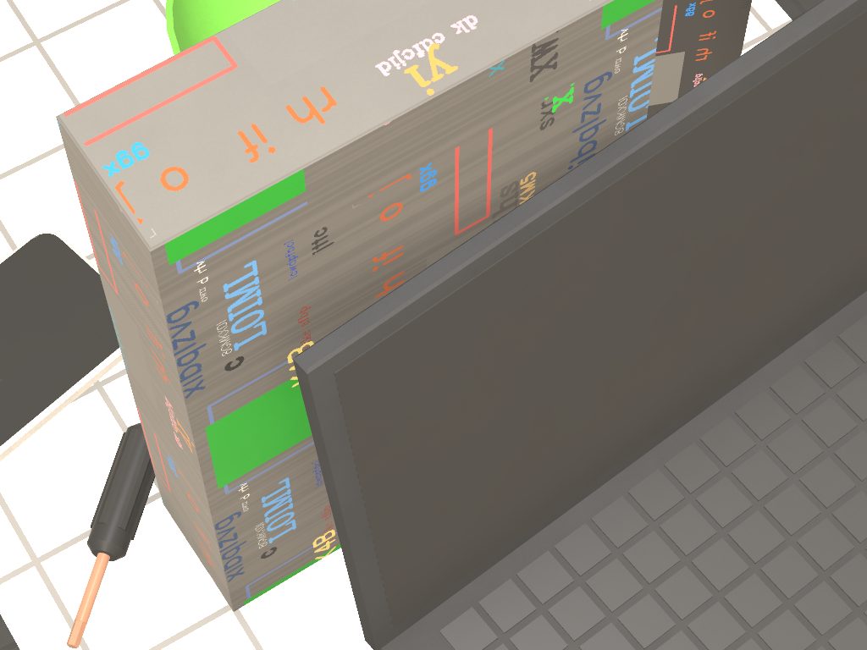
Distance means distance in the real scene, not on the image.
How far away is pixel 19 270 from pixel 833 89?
1.160 feet

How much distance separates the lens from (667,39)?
2.558 feet

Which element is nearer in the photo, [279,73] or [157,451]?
[279,73]

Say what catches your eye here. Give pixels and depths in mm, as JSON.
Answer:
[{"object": "box", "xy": [317, 217], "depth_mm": 643}]

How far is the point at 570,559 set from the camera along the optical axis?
0.84 meters

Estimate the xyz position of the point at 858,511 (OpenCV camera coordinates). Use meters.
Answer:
(0.167, 0.074, 0.847)

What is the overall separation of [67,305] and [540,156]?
0.28 meters

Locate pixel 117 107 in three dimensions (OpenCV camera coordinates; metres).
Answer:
(-0.092, -0.063, 0.627)

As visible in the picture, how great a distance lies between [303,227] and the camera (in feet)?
2.11

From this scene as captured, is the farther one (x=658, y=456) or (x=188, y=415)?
(x=658, y=456)

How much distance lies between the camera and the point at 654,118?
71.5 cm

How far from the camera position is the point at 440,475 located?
76.3 cm

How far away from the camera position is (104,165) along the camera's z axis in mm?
617

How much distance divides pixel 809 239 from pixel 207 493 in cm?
25.7

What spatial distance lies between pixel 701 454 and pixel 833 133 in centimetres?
14.7

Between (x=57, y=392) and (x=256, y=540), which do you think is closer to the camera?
(x=256, y=540)

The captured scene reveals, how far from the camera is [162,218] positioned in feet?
2.00

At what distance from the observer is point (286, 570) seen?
839mm
